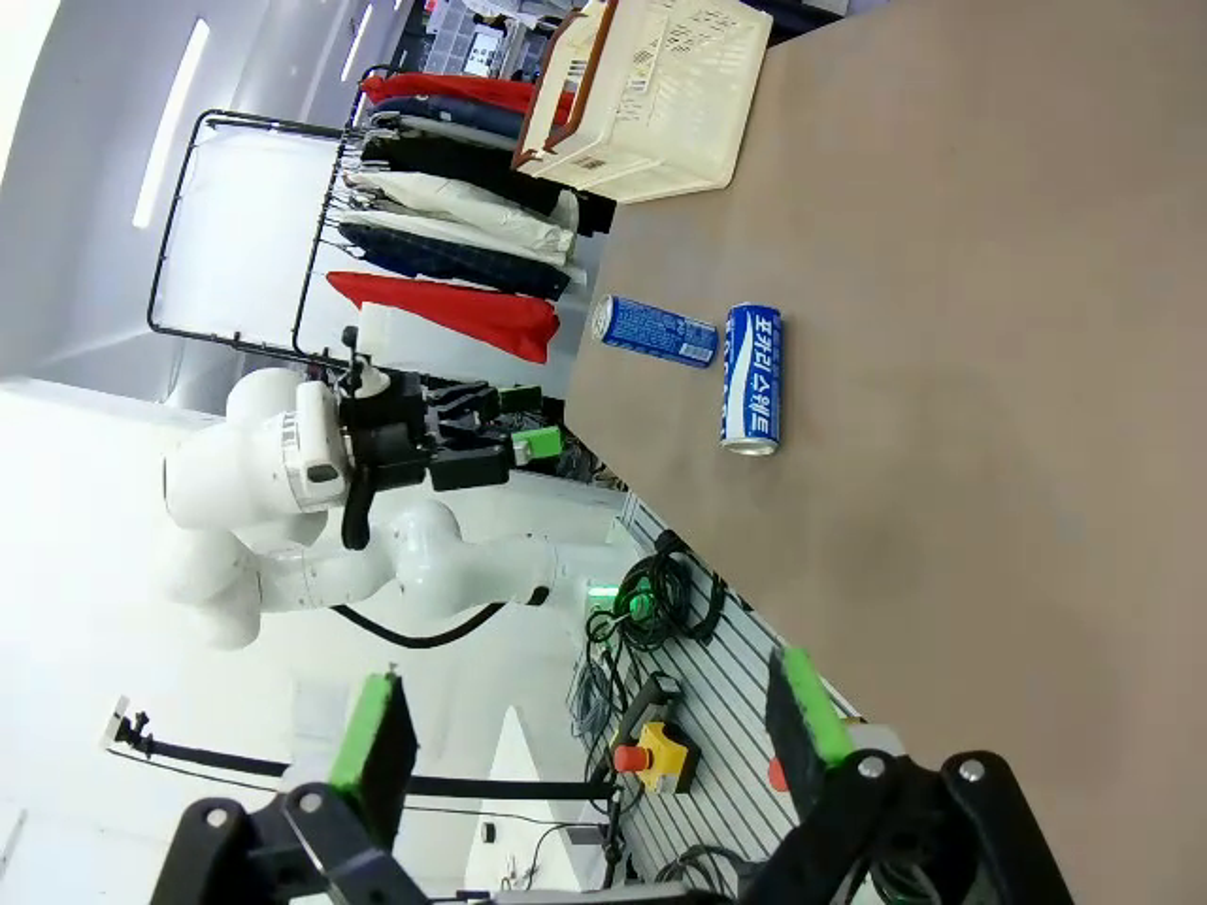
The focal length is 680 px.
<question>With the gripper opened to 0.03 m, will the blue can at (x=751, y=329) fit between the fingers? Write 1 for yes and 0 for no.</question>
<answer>0</answer>
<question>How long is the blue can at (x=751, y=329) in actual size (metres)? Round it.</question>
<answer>It's 0.14 m long.</answer>
